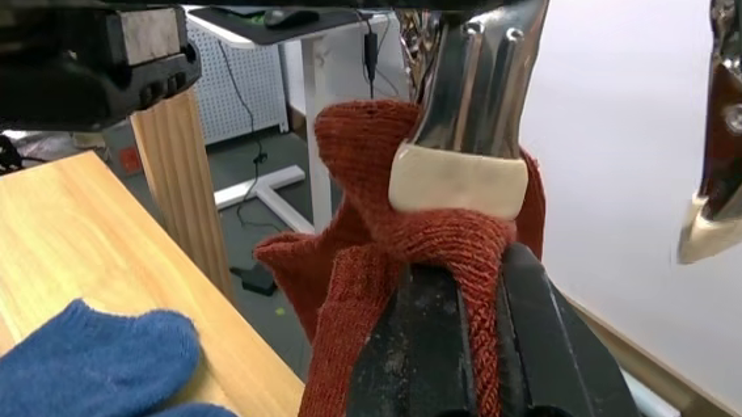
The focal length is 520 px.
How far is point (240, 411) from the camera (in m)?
0.270
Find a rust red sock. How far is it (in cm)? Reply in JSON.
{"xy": [349, 324], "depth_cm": 9.8}
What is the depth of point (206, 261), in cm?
46.7
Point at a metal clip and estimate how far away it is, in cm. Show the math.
Position in the image: (466, 108)
Opposite edges: (454, 208), (480, 13)
Apparent span = √((480 − 454)² + (208 − 13)²) = 197 px
True span ≈ 2.9 cm
Depth = focal length × true span ÷ apparent span = 520 × 2.9 ÷ 197 = 7.7 cm
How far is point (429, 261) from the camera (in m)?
0.075
